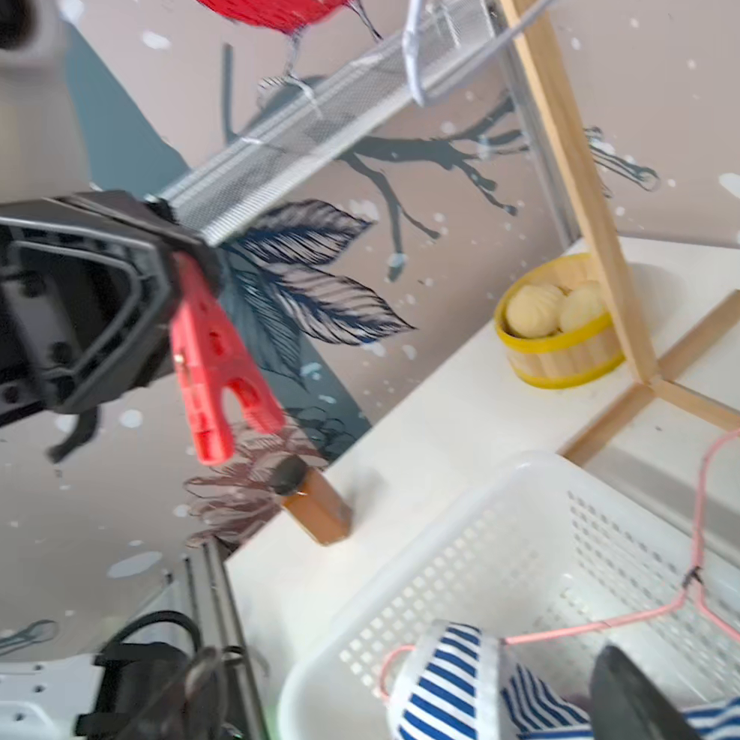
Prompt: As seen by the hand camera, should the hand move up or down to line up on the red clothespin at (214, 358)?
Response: Up

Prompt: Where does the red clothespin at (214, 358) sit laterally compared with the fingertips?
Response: Left 2.1 in

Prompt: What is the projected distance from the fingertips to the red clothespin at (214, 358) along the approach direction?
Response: 2.6 in

